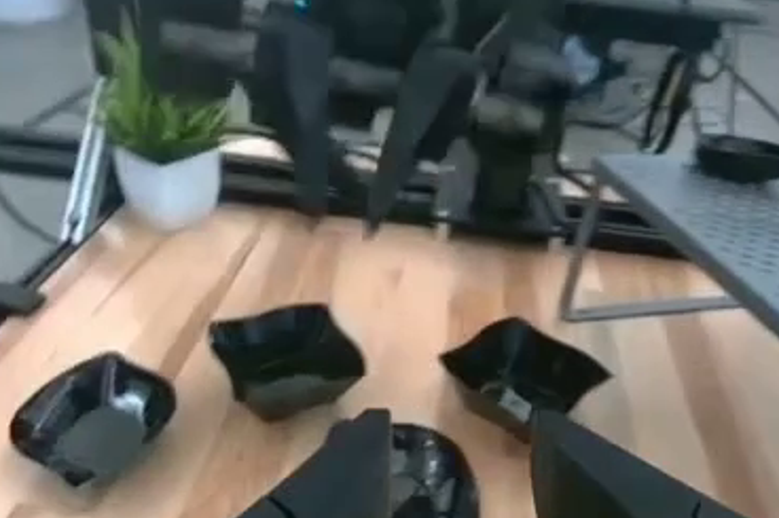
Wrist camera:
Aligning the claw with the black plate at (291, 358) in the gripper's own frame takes 0.085m to the left and 0.138m down.
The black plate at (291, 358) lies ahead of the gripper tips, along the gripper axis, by 0.338m.
